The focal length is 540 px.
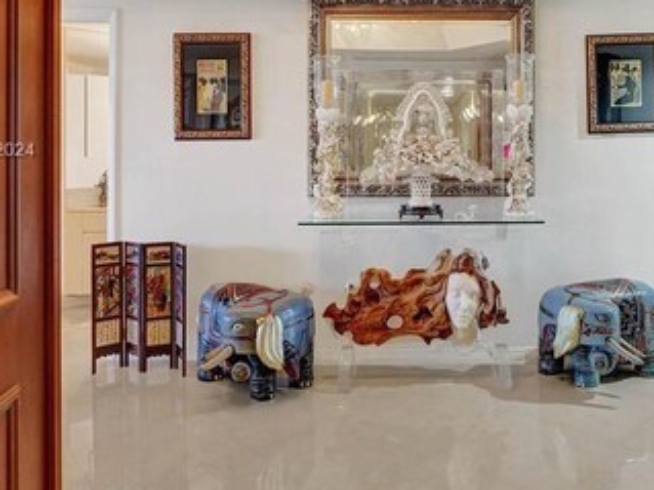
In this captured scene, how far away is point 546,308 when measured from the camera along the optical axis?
9.73ft

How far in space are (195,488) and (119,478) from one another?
34 centimetres

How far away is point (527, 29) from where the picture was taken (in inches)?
118

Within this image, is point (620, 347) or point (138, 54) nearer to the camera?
point (620, 347)

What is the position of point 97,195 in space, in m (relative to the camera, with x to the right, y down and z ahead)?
(-2.00, -0.51, 5.32)

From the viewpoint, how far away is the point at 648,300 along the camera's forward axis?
2.85 m

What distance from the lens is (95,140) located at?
548cm

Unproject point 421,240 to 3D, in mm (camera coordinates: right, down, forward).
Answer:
(613, -41, 3358)

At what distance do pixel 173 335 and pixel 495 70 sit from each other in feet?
8.27

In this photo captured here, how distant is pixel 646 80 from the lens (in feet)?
9.72

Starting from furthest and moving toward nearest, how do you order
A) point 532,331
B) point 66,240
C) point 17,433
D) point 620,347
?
point 66,240 → point 532,331 → point 620,347 → point 17,433

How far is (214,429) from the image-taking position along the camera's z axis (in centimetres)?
283

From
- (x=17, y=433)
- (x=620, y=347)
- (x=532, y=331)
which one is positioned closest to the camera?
(x=17, y=433)

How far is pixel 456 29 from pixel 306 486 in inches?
98.8

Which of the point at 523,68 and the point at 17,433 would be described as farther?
the point at 523,68

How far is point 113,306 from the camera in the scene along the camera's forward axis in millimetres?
3609

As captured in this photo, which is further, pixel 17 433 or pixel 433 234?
pixel 433 234

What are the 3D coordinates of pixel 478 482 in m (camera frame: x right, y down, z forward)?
(0.62, 0.91, 2.21)

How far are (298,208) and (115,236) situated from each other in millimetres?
1161

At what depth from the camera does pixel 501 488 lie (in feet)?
7.09

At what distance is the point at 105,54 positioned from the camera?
5363 millimetres

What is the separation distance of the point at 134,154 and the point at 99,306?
0.92 meters

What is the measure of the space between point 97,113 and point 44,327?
4.78 metres
